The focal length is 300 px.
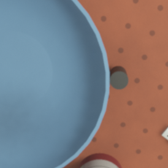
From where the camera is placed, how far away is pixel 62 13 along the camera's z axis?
263 mm

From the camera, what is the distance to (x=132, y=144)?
0.31 metres

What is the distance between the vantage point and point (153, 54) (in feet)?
0.94

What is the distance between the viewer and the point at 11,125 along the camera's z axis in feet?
1.01

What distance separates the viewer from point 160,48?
0.28 metres

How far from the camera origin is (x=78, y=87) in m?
0.29
